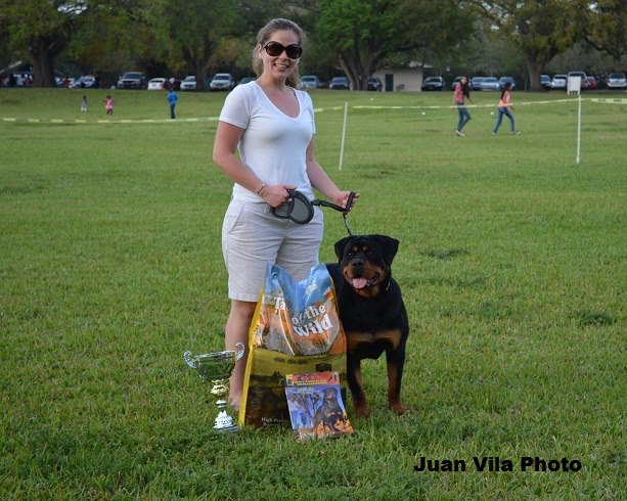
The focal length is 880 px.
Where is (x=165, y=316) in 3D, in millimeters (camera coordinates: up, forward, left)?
(-453, 6062, 1018)

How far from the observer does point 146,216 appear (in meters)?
10.5

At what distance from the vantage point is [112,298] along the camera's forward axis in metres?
6.61

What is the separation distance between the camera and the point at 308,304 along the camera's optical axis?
4.01m

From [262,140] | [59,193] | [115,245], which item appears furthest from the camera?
[59,193]

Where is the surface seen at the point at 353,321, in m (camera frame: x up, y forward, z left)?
(-0.33, 4.07, -0.18)

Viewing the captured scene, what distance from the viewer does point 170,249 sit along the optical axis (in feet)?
27.8

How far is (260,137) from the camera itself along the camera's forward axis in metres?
4.03

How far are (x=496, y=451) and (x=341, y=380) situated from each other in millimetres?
782

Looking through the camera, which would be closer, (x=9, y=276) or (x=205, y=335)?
(x=205, y=335)

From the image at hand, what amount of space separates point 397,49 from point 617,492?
66.2 m

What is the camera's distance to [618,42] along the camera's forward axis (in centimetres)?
5791

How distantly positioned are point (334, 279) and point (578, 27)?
57.0 meters

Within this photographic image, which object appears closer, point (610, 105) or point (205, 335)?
point (205, 335)

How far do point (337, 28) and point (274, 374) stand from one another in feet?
205

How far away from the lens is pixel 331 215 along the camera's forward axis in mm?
10602

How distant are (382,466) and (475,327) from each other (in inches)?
92.5

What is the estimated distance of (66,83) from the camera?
71500mm

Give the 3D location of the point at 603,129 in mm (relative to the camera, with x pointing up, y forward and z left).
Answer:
(3456, 25188, -8283)

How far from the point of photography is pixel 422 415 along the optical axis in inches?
163

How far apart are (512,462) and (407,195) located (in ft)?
28.1

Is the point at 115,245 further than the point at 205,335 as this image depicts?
Yes

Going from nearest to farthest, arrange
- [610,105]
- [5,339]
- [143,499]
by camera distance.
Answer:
[143,499], [5,339], [610,105]
